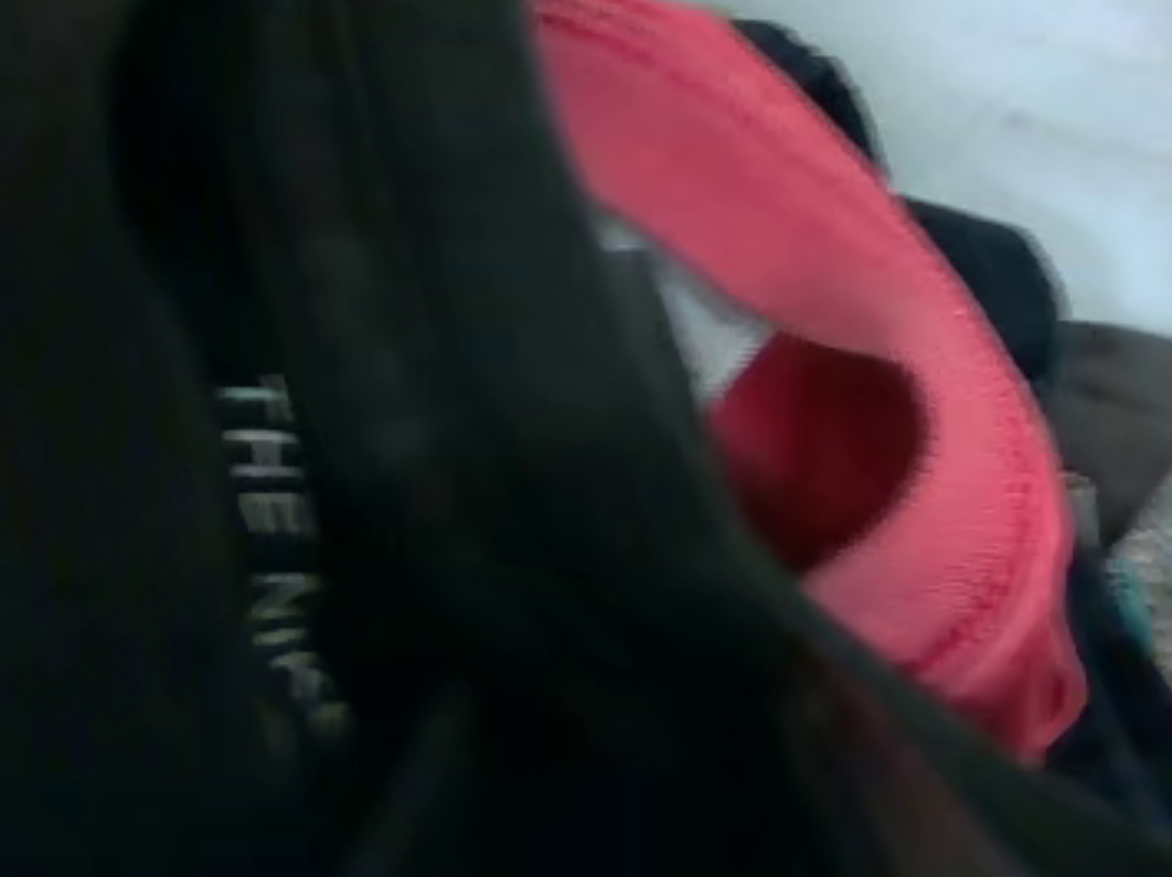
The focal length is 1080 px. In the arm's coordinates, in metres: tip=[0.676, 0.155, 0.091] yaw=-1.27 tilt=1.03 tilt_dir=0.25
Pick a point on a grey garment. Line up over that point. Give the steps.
Grey garment: at (1147, 392)
Going straight down, the gripper lands at: (616, 691)
Offset right in the picture ~ 0.090 m
Offset up in the picture ~ 0.061 m
Picture right, in the arm's axes = (cos(yaw), sin(yaw)) = (cos(-1.27), sin(-1.27)) = (0.296, -0.955)
Picture up, in the arm's axes = (-sin(yaw), cos(yaw)) = (0.955, 0.296)
Move = offset right * picture right + offset up * picture up = 0.090 * (0.296, -0.955) + 0.061 * (0.955, 0.296) = (0.085, -0.068) m
New position = tip + move = (0.676, 0.155) + (0.085, -0.068) = (0.761, 0.087) m
Length of the move = sqrt(0.085**2 + (-0.068)**2) = 0.109 m
Lined up before moving (within 0.02 m)? 0.109 >= 0.02, so no
